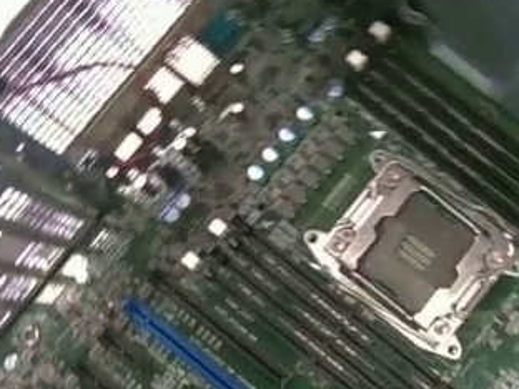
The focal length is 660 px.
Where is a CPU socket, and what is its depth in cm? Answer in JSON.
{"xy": [418, 250], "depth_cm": 34.8}
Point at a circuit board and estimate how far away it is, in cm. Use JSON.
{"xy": [222, 388], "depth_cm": 33.7}
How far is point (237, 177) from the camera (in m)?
0.353
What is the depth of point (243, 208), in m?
0.352
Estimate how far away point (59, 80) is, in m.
0.270
